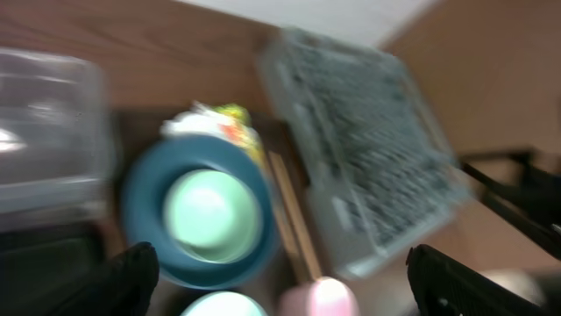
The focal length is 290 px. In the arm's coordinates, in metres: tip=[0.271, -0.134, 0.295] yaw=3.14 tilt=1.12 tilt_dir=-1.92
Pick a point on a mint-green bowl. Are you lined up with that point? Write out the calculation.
Mint-green bowl: at (213, 223)
Spot straight below the gripper: (119, 308)
Error right in the image: about 0.091 m
Error up in the image: about 0.113 m
Image right, in the arm's axes = (cos(yaw), sin(yaw)) = (cos(3.14), sin(3.14)) = (-1.000, 0.002)
Image up, in the arm's axes = (-sin(yaw), cos(yaw)) = (-0.002, -1.000)
Move = error right * image right + error up * image up = 0.091 * (-1.000, 0.002) + 0.113 * (-0.002, -1.000) = (-0.091, -0.113) m
Goal = tip + move = (0.271, -0.134) + (-0.091, -0.113) = (0.180, -0.247) m
Distance to move = sqrt((-0.091)^2 + (-0.113)^2) = 0.145 m
Lined up (within 0.02 m)? 0.145 >= 0.02, so no
